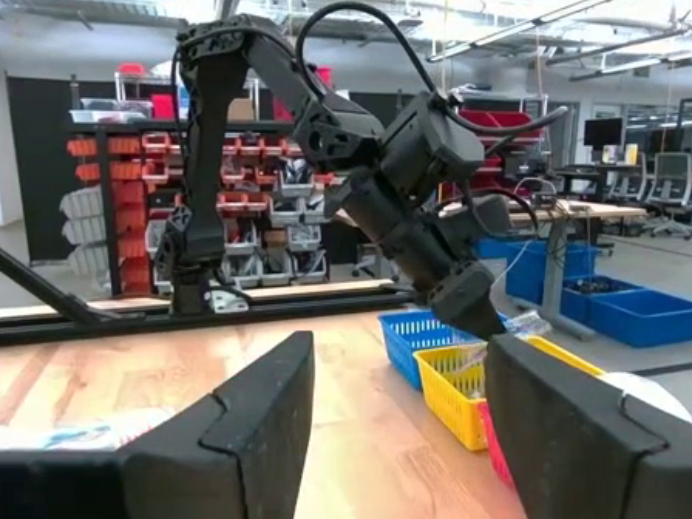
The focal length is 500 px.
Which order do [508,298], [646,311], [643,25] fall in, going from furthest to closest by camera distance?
[643,25] > [508,298] > [646,311]

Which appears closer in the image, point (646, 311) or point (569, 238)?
point (646, 311)

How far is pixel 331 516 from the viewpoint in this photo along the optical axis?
35.4 cm

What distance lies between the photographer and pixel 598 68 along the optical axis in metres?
5.26

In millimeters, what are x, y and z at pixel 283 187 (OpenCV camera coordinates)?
(-285, -326, 2285)

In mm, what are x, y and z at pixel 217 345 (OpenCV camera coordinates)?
(-171, 114, 663)

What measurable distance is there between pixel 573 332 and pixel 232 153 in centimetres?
216.7

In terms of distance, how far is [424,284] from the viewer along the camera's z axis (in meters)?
0.45

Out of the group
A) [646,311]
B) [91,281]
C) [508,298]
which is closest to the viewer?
[91,281]

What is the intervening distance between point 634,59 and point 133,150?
5.25 meters

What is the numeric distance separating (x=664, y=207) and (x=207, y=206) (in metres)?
5.76

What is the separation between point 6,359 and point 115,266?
209.6 centimetres

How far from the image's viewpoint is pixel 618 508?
61 millimetres

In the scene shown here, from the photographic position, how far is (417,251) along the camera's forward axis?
17.27 inches

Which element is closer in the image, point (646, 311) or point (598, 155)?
point (646, 311)

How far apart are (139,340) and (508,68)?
5.48 meters

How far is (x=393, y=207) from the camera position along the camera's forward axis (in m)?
0.44

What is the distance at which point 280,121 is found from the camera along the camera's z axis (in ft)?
7.62

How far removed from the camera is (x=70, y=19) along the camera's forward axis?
451.6 cm

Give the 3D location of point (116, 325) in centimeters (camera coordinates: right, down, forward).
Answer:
(-31.8, 9.1, 69.0)

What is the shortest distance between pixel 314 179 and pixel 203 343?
173.0 cm

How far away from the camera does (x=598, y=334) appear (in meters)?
2.89

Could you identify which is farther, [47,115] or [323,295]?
[47,115]
